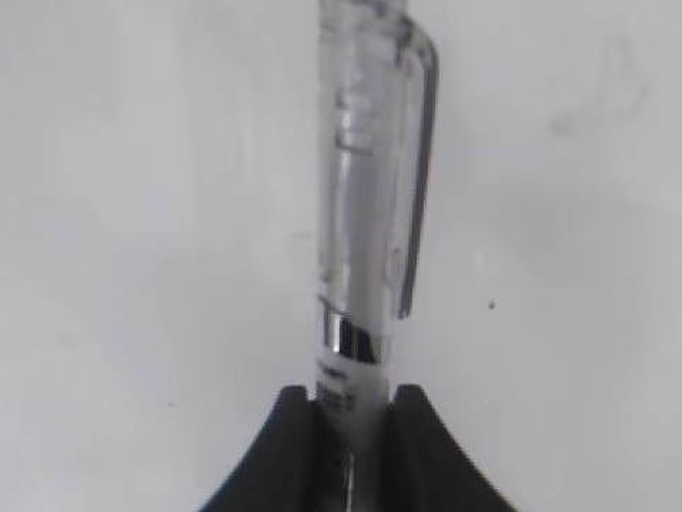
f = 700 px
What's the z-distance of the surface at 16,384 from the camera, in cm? 18.3 cm
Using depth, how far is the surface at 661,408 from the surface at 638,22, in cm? 9.5 cm
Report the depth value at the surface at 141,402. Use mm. 183 mm
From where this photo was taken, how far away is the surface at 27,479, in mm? 193 mm
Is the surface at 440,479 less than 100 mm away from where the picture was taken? yes
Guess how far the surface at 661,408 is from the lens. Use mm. 177 mm
